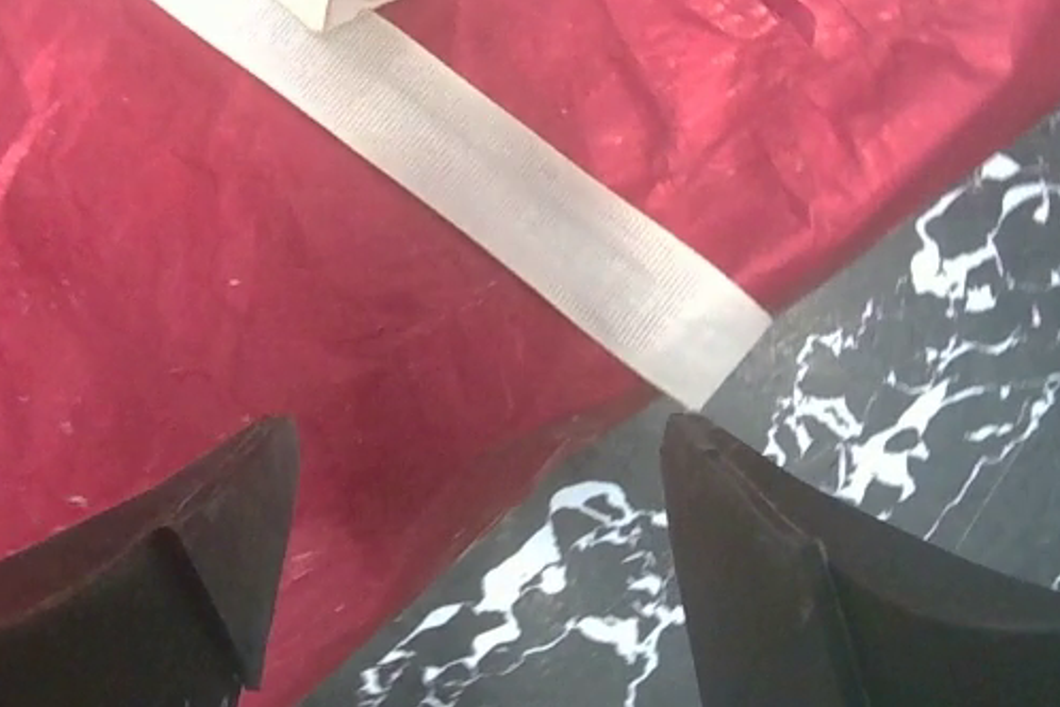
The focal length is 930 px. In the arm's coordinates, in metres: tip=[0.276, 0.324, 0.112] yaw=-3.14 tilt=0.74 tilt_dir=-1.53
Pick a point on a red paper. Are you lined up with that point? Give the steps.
Red paper: at (7, 254)
Spot straight below the gripper: (457, 365)
Error right in the picture: about -0.098 m
Error up in the picture: about 0.023 m
Picture right, in the arm's axes = (cos(yaw), sin(yaw)) = (cos(-3.14), sin(-3.14)) = (-1.000, -0.002)
Picture up, in the arm's axes = (-sin(yaw), cos(yaw)) = (0.002, -1.000)
Move = error right * picture right + error up * picture up = -0.098 * (-1.000, -0.002) + 0.023 * (0.002, -1.000) = (0.098, -0.023) m
New position = tip + move = (0.276, 0.324) + (0.098, -0.023) = (0.374, 0.301) m
Distance to move = sqrt(0.098^2 + (-0.023)^2) = 0.101 m
Lined up (within 0.02 m)? 0.101 >= 0.02, so no
